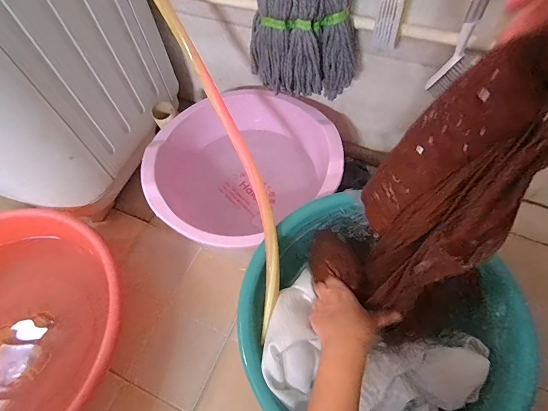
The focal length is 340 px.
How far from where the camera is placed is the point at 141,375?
0.661 meters

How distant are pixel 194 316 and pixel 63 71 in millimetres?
547

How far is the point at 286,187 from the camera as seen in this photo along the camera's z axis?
0.821 m

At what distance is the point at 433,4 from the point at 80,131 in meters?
0.639

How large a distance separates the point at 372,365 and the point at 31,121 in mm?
660

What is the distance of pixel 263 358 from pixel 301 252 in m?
0.180

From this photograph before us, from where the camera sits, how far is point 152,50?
0.727 metres

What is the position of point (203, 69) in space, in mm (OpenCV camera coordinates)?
(-123, -235, 580)

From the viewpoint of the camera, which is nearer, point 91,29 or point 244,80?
point 91,29

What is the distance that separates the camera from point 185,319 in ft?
2.498

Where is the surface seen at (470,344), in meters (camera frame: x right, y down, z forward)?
(0.295, 0.209, 0.504)

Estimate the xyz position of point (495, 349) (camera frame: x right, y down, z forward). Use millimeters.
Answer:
(330, 215, 500)

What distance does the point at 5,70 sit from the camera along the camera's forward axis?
47.7 centimetres

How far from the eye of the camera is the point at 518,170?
0.657 feet

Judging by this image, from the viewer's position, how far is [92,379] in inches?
20.46

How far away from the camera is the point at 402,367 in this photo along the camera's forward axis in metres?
0.498

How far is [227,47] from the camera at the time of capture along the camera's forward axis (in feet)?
2.564

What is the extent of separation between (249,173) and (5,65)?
1.249ft

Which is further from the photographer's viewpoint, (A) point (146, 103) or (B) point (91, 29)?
(A) point (146, 103)

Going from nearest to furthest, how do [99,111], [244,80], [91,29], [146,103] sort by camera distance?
[91,29], [99,111], [146,103], [244,80]

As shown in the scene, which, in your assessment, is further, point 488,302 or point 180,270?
point 180,270

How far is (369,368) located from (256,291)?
0.203 metres

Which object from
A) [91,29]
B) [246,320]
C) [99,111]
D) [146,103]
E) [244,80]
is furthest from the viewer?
[244,80]
